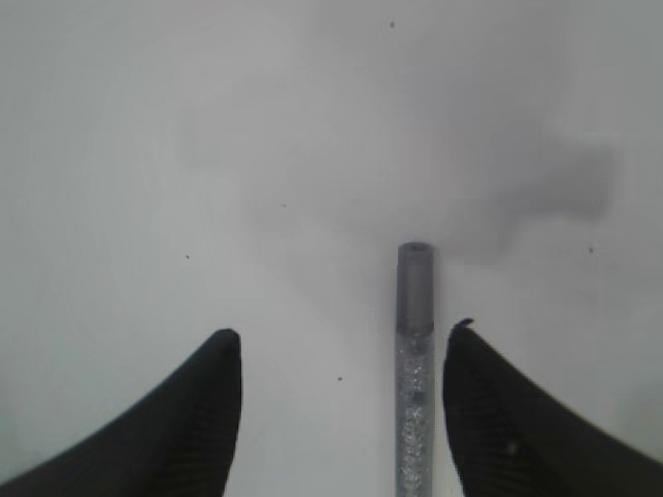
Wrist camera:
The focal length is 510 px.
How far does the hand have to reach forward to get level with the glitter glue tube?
The axial distance from the jaws to the glitter glue tube is 0.058 m.
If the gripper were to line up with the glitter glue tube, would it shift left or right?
With the gripper as reference, the glitter glue tube sits to the right.
